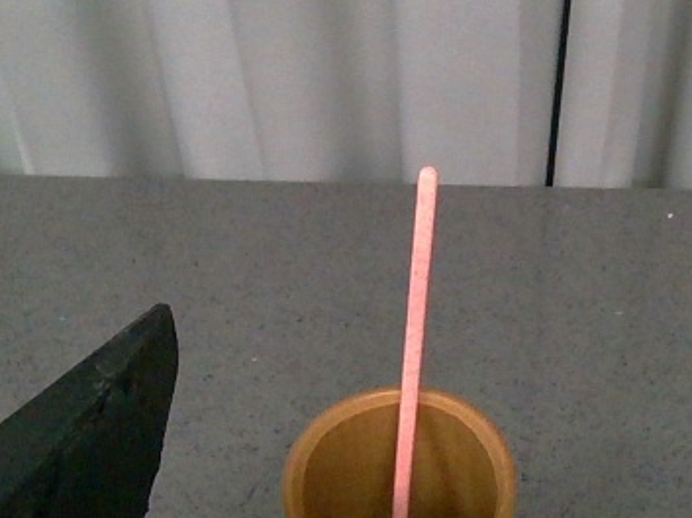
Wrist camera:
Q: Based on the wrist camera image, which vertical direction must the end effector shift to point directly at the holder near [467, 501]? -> down
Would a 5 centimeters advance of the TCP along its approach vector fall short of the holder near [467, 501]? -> yep
